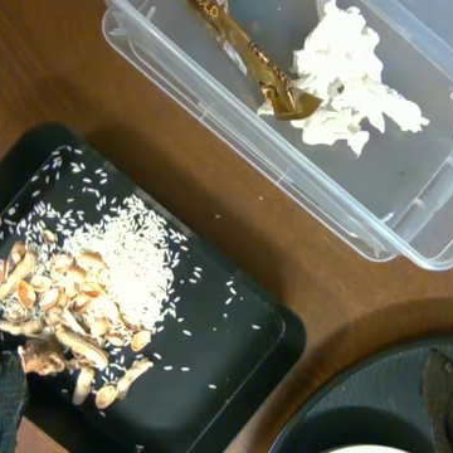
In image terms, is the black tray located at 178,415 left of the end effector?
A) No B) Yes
B) Yes

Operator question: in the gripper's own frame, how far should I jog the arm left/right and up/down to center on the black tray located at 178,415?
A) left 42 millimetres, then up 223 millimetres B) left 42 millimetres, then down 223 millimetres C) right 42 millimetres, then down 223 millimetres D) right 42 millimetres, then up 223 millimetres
B) left 42 millimetres, then down 223 millimetres

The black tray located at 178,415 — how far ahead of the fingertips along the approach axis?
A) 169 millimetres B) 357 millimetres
A) 169 millimetres

